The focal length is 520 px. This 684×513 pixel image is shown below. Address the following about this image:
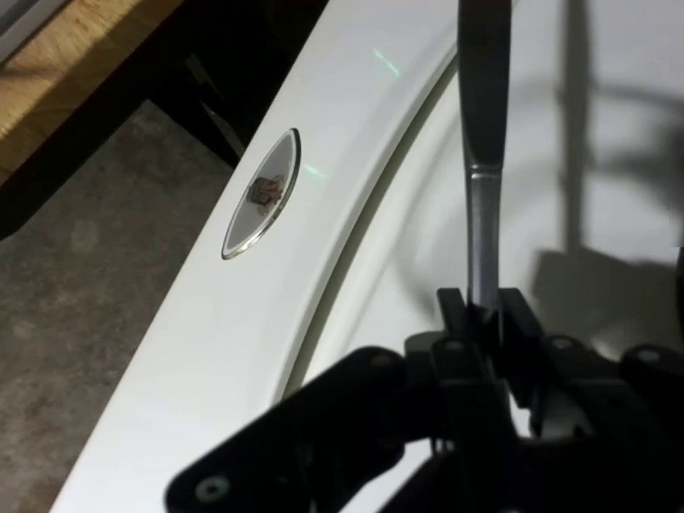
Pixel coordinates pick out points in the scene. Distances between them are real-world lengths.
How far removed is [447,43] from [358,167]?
0.091 meters

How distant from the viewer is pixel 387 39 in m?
0.333

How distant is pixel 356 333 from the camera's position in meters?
0.270

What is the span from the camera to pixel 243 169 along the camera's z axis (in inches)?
14.12

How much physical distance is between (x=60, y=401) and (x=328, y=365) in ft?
3.820

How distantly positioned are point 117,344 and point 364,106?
109.2 centimetres

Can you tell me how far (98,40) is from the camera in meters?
0.361

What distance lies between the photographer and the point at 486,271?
154 mm

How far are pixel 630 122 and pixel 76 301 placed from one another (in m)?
1.254

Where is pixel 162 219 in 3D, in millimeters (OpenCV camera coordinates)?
(-417, -86, 1269)

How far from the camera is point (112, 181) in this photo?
1.280 m

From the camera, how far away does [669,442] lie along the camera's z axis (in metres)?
0.082

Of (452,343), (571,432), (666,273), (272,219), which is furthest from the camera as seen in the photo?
(272,219)

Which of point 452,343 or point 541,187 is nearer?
point 452,343

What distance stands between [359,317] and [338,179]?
0.084 metres

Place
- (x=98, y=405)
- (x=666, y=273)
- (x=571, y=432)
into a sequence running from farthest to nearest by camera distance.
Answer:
(x=98, y=405) → (x=666, y=273) → (x=571, y=432)

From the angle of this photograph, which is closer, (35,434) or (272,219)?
(272,219)

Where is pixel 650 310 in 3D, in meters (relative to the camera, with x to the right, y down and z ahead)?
(0.157, 0.027, 0.253)

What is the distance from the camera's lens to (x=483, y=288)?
0.504 ft

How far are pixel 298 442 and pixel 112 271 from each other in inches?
50.18

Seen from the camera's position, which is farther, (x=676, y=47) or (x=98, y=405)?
(x=98, y=405)

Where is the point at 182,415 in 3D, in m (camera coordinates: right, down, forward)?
(-0.089, 0.089, 0.303)

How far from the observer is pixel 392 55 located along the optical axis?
1.066 ft
